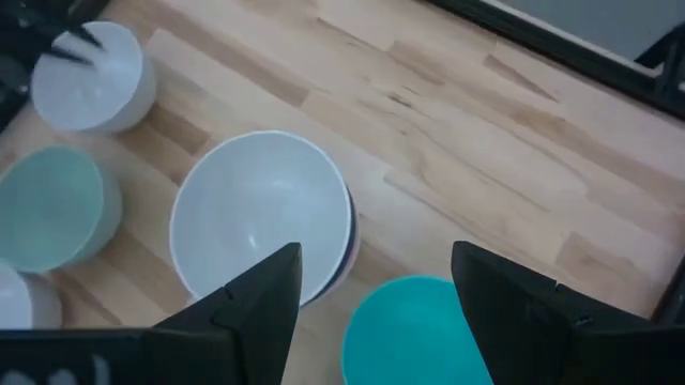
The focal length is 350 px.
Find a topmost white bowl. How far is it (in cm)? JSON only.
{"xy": [93, 99], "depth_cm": 48.0}
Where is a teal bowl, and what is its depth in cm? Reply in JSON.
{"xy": [60, 196], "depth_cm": 45.2}
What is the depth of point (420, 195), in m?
0.425
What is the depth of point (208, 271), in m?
0.305
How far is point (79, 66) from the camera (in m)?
0.473
